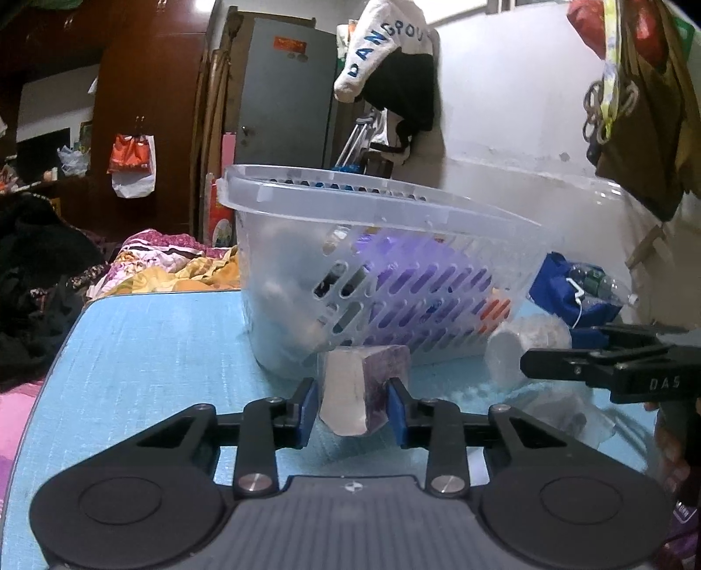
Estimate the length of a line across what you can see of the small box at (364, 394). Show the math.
Real size: about 4.4 cm
Endpoints: (364, 347), (364, 436)
Size in pixels = 436 - 347 = 89 px
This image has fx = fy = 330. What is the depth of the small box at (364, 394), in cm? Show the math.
Depth = focal length * real size / size in pixels = 330 * 4.4 / 89 = 16.3 cm
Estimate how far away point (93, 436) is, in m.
0.133
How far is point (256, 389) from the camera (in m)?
0.204
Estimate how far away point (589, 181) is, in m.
0.659
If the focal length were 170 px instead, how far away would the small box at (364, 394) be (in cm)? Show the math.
Depth = focal length * real size / size in pixels = 170 * 4.4 / 89 = 8.4 cm
